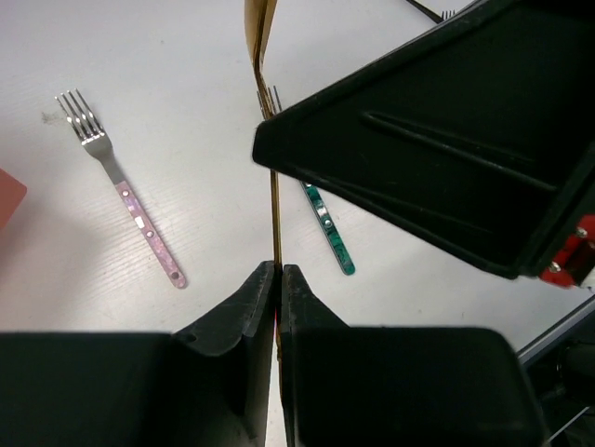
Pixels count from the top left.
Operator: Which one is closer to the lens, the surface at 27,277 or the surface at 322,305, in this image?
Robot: surface at 322,305
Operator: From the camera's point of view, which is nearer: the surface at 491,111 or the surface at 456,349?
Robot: surface at 456,349
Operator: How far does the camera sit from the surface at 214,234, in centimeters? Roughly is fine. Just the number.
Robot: 36
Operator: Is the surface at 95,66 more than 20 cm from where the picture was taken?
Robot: yes
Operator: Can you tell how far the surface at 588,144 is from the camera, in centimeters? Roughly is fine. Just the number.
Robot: 8
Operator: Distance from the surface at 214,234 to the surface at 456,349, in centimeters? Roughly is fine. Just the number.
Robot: 34
